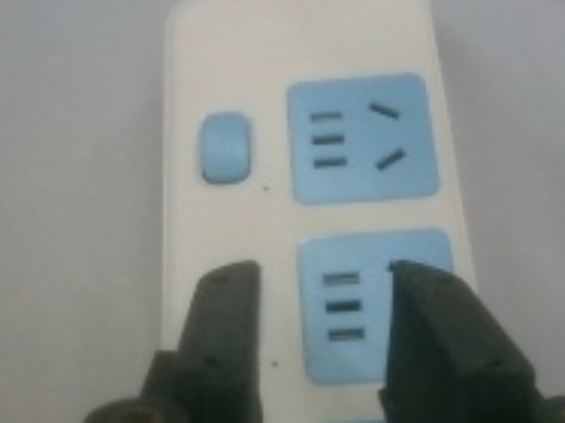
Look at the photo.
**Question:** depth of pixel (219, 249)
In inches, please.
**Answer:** Around 6.0 in

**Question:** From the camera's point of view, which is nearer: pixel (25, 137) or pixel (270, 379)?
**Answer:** Pixel (270, 379)

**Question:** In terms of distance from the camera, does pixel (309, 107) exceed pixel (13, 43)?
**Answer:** No

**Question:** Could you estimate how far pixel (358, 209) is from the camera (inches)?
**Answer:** Around 6.0 in

